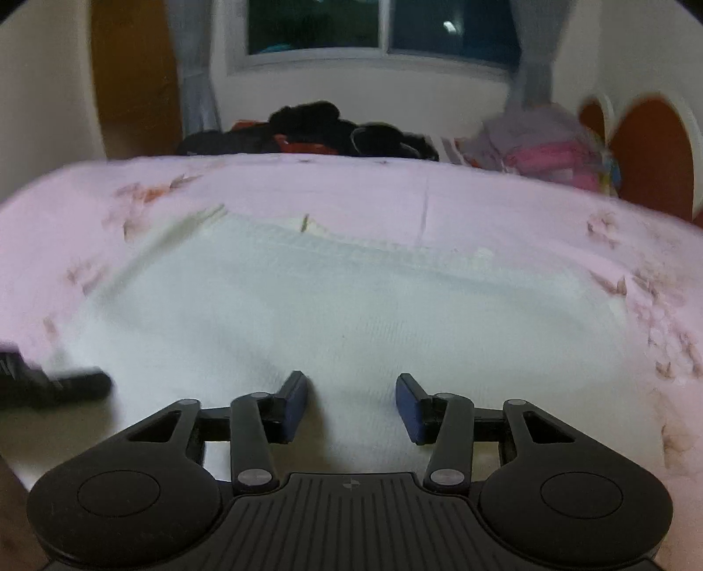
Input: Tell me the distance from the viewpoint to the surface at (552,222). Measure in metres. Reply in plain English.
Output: About 0.309 m.
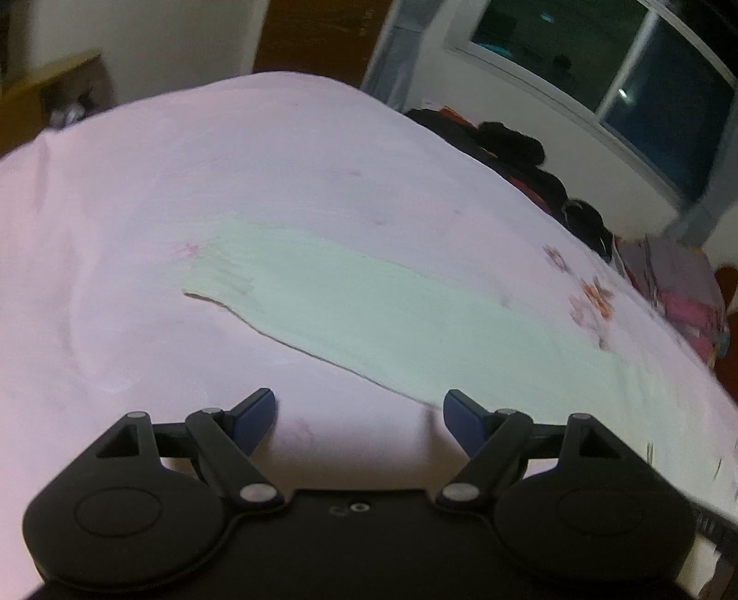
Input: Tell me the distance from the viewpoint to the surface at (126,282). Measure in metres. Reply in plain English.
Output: About 0.158 m.
